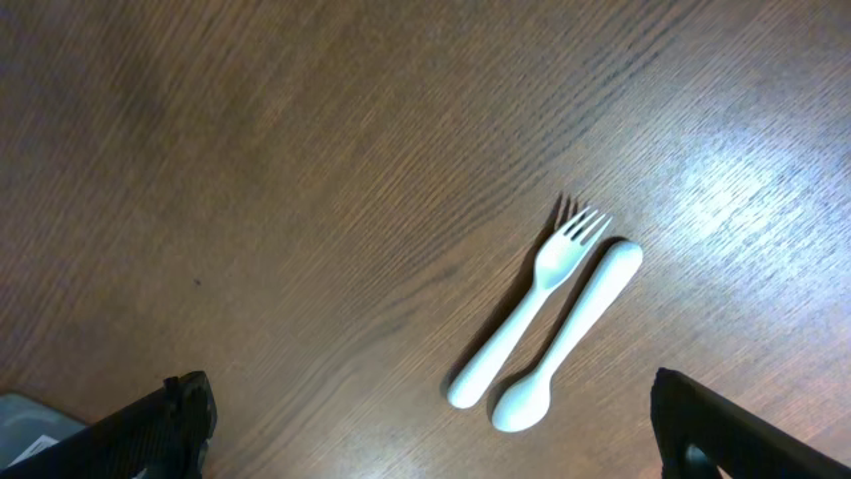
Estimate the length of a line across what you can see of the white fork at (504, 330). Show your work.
True span ≈ 15.6 cm
Endpoints: (451, 402), (594, 210)
Span in pixels = sqrt((594 - 451)^2 + (402 - 210)^2) = 239 px
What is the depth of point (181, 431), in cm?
8.4
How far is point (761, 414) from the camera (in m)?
0.304
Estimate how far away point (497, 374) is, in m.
0.292
